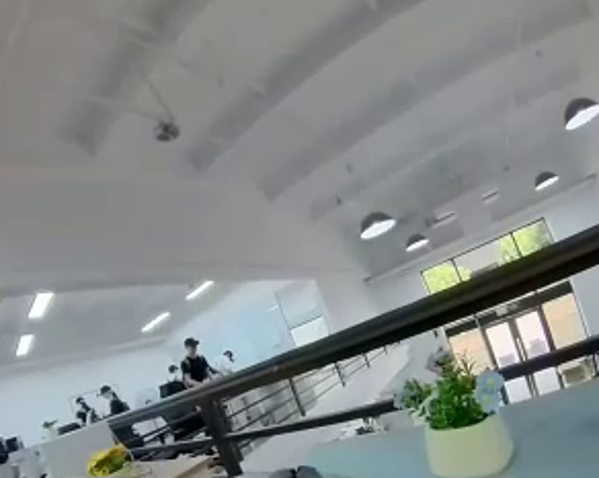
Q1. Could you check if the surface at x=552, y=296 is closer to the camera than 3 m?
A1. no

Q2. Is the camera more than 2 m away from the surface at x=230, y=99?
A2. yes

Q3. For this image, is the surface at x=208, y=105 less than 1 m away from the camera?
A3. no

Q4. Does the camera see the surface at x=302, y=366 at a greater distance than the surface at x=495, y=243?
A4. no

